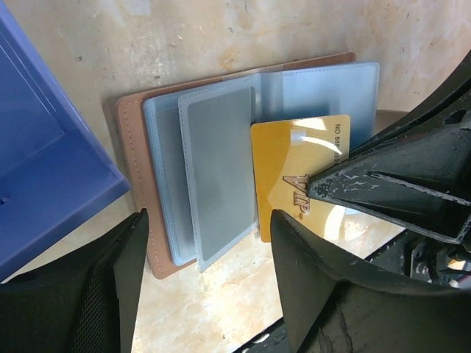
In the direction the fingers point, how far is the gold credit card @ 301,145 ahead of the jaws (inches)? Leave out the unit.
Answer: 1.9
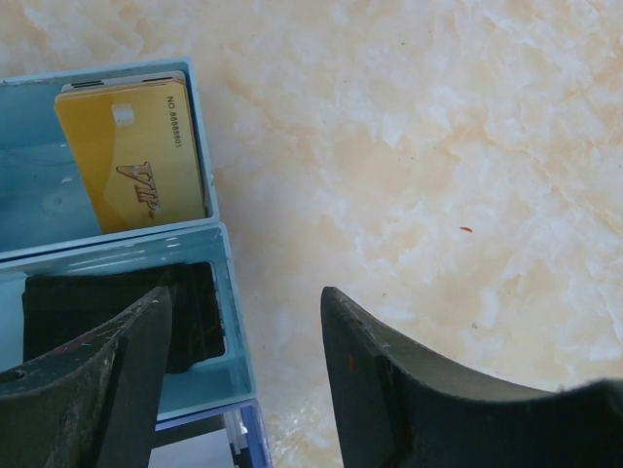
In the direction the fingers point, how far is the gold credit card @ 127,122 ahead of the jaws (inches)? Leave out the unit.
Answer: 3.1
